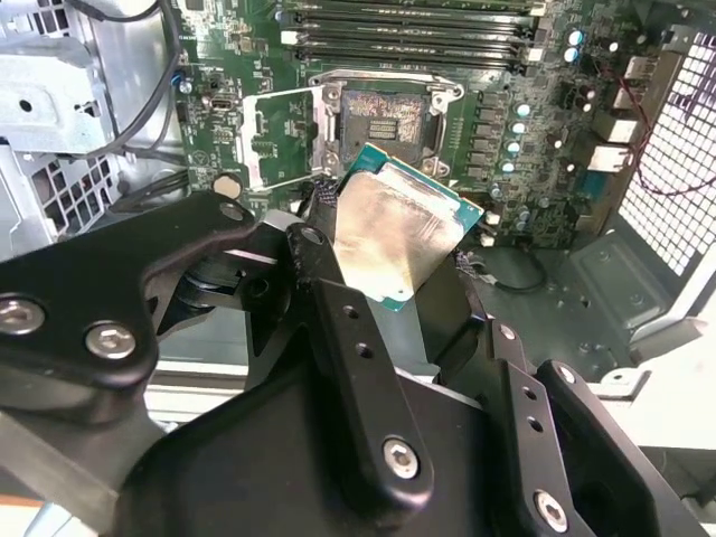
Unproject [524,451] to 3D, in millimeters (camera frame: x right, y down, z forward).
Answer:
(28, 31, 74)

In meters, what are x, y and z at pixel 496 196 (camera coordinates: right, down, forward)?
(0.105, -0.052, 0.331)

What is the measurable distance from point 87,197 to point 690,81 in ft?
1.26

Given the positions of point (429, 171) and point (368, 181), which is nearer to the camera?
point (368, 181)

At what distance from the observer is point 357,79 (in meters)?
0.29

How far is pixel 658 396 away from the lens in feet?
0.81

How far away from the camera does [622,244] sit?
28.9 cm

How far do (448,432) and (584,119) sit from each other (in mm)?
293

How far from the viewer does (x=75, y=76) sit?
0.22 m

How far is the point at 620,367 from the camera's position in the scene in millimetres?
236

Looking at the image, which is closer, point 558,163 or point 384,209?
point 384,209

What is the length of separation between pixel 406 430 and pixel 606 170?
0.29 metres

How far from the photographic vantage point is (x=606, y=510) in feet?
0.28

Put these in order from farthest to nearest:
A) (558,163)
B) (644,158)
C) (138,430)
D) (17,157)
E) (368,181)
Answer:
(558,163), (644,158), (17,157), (368,181), (138,430)

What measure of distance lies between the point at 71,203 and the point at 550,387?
311 mm

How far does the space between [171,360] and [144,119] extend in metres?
0.14

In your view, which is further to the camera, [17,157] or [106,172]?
[106,172]

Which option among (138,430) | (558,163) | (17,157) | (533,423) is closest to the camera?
(138,430)

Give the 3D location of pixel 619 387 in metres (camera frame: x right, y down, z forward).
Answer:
(0.145, 0.067, 0.242)

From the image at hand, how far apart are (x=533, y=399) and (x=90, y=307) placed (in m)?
0.08

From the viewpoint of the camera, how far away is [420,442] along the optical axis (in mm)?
66

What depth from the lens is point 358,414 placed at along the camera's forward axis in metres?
0.07

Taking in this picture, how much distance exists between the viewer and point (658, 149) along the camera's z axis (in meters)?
0.26
